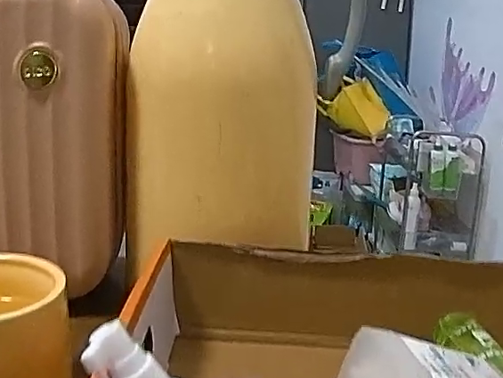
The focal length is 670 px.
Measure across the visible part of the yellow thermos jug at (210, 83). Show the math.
True span ≈ 13.1 cm
Edges: (128, 73), (315, 96)
Span in pixels = sqrt((315 - 128)^2 + (96 - 73)^2) = 188 px
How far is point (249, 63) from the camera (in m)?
0.419
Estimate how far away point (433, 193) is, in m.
1.930
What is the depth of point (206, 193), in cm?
44.3
